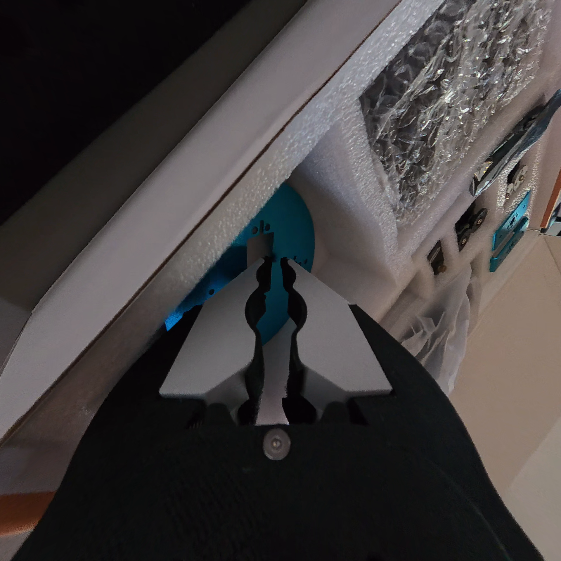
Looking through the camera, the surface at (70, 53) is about 7.5 centimeters away.
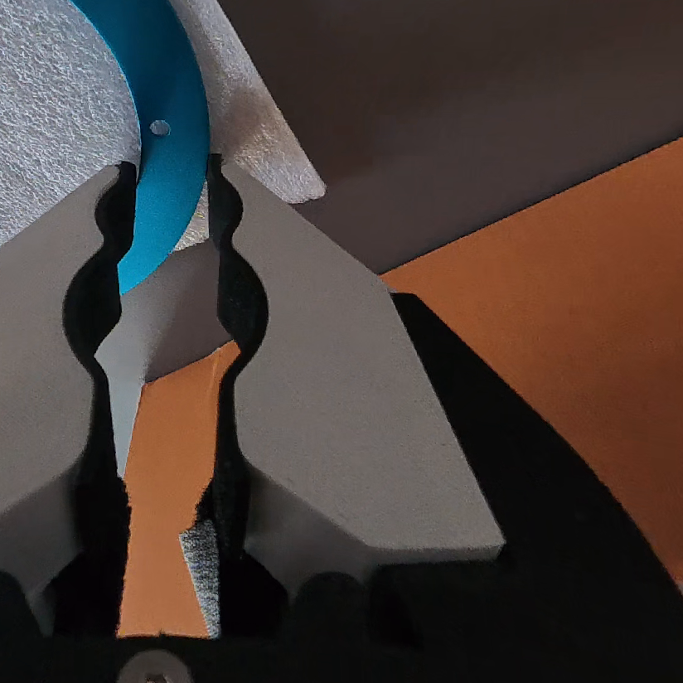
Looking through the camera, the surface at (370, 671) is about 5.8 centimeters away.
